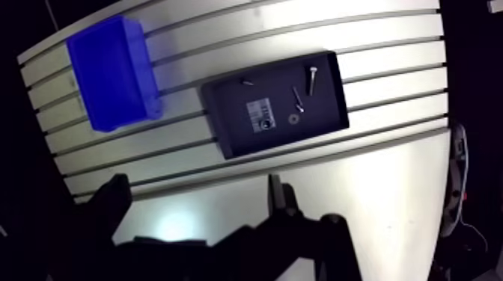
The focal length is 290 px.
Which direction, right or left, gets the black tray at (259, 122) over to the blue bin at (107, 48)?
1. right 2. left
2.
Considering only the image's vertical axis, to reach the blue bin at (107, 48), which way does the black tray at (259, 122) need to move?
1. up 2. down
1.
